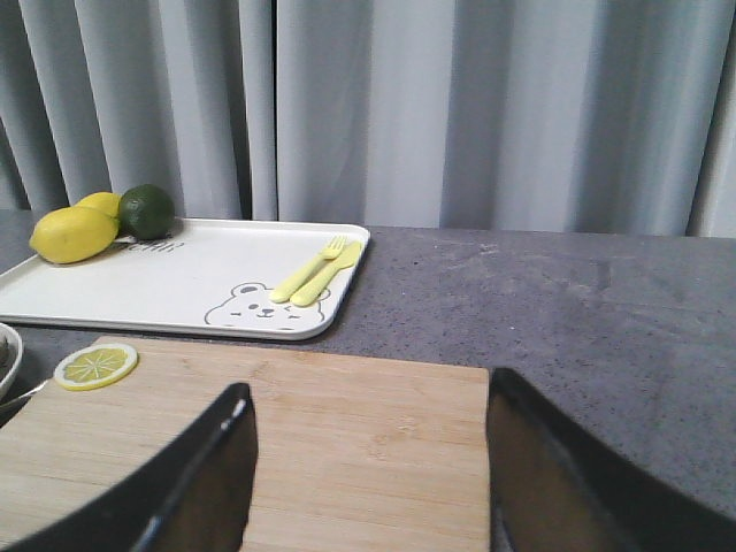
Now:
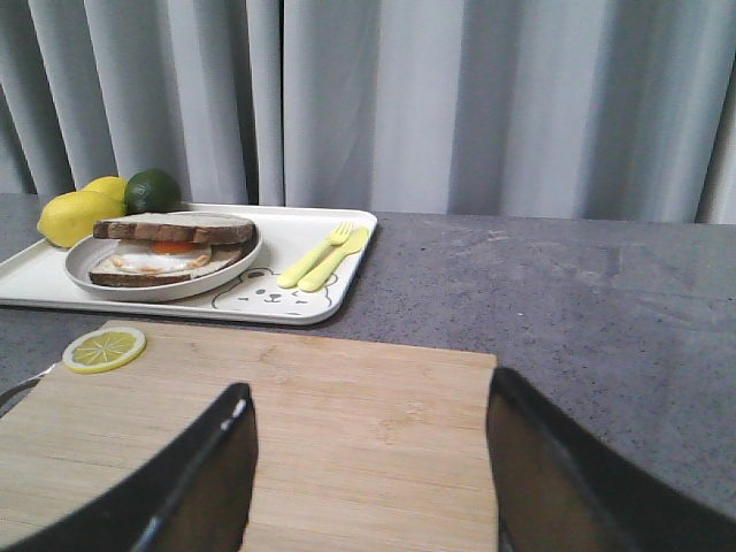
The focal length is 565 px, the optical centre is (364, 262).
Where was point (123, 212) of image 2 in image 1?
[116, 227]
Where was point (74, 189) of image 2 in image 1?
[67, 204]
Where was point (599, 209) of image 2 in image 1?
[590, 223]
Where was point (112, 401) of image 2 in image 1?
[103, 419]
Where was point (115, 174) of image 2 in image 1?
[109, 189]
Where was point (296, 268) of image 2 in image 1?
[288, 282]
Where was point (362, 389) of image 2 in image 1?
[354, 404]
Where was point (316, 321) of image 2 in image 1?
[309, 336]
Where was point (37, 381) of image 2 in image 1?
[28, 398]
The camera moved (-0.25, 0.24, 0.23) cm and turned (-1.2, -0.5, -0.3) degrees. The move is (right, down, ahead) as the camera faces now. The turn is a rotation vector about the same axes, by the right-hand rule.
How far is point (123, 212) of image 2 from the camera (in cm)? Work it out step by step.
Match in image 1: (116, 227)
Lens distortion: small
Corrected for the turn = (116, 227) rotated by (1.2, 0.5, 0.3) degrees = (122, 214)
Shift in y = 214 - 212 = 2 px, too small to triangulate
Depth: about 68.5 cm
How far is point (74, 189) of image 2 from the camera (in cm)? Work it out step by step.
Match in image 1: (67, 204)
Lens distortion: small
Corrected for the turn = (67, 204) rotated by (1.2, 0.5, 0.3) degrees = (73, 191)
Shift in y = 191 - 189 = 2 px, too small to triangulate
Depth: about 89.2 cm
